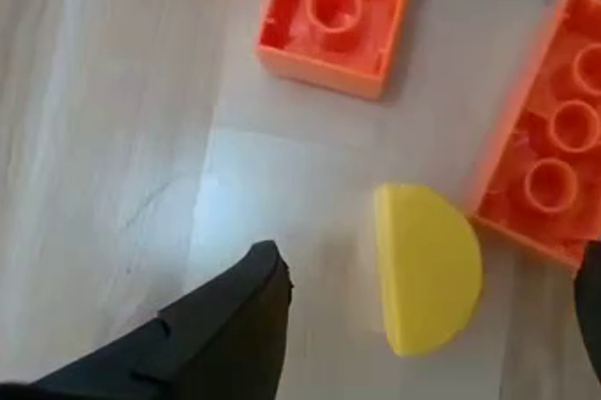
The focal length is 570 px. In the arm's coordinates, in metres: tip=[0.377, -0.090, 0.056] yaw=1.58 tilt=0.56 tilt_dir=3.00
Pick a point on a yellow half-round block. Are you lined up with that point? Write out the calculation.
Yellow half-round block: pixel (424, 269)
Where the gripper would land: (418, 274)
Error right in the picture: about 0.002 m
Error up in the picture: about 0.001 m
Picture right, in the arm's axes = (cos(yaw), sin(yaw)) = (cos(1.58), sin(1.58)) = (-0.009, 1.000)
Picture up, in the arm's axes = (-sin(yaw), cos(yaw)) = (-1.000, -0.009)
Move = error right * picture right + error up * picture up = 0.002 * (-0.009, 1.000) + 0.001 * (-1.000, -0.009) = (-0.001, 0.002) m
Target = tip + move = (0.377, -0.090) + (-0.001, 0.002) = (0.376, -0.088) m
Distance to move = sqrt((-0.001)^2 + 0.002^2) = 0.002 m
Lined up (within 0.02 m)? 0.002 < 0.02, so yes
